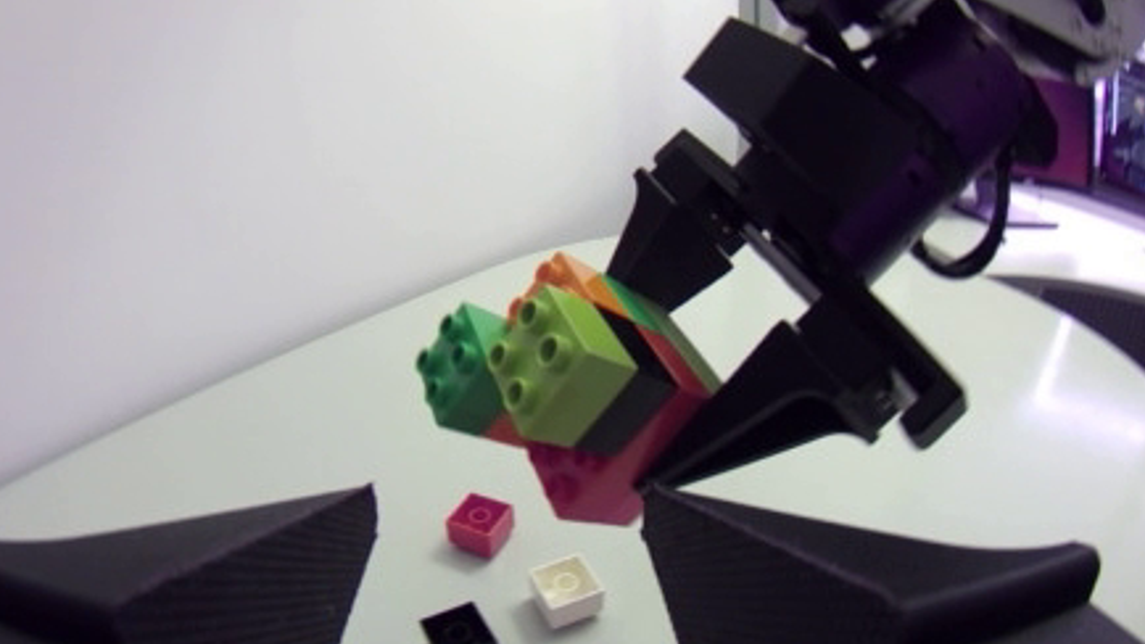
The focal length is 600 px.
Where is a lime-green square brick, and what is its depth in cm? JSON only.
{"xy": [560, 362], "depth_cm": 15.0}
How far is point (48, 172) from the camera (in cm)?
41.1
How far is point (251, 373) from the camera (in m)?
0.592
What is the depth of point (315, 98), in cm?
59.3
